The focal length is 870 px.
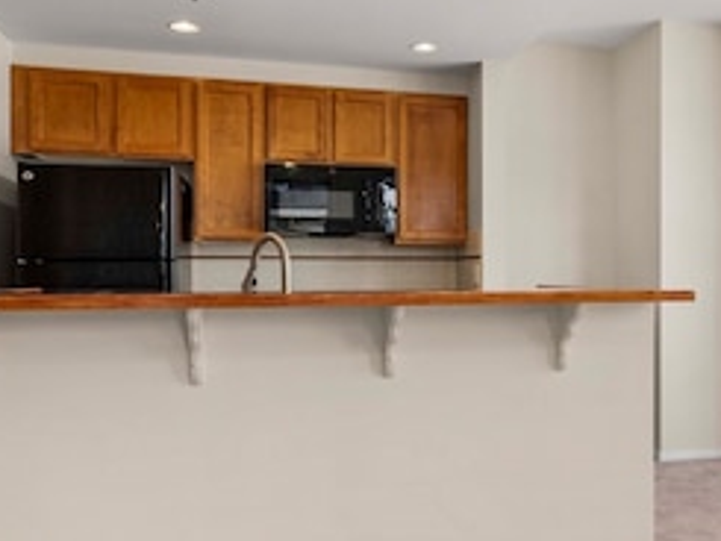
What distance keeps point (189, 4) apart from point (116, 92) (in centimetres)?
112

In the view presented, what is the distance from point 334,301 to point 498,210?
303 cm

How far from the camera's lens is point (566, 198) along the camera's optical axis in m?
5.75

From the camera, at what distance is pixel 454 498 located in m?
2.87

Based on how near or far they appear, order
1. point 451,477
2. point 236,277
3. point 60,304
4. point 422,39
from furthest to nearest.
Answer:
point 236,277
point 422,39
point 451,477
point 60,304

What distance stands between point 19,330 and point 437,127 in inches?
132

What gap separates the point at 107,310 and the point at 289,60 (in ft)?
10.1

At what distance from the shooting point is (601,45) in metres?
5.72

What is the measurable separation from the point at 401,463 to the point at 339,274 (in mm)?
2926

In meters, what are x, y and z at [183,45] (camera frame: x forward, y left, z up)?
(5.10, 0.91, 1.22)

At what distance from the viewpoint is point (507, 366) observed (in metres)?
2.92

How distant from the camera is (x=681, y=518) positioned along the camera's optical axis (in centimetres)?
385

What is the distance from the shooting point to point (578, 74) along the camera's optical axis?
18.9 feet

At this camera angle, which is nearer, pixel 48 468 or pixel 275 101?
pixel 48 468

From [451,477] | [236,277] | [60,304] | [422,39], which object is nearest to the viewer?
[60,304]

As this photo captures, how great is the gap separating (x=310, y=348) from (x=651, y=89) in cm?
344

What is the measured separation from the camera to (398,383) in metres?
2.85

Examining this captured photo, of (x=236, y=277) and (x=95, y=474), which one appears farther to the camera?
(x=236, y=277)

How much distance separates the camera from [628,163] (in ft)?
18.3

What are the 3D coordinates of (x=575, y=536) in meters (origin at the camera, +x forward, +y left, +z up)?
(2.93, -0.75, -0.93)

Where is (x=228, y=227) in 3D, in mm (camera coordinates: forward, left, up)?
(5292, 720, 238)

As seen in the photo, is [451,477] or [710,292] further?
[710,292]

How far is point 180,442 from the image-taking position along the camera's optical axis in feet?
8.96
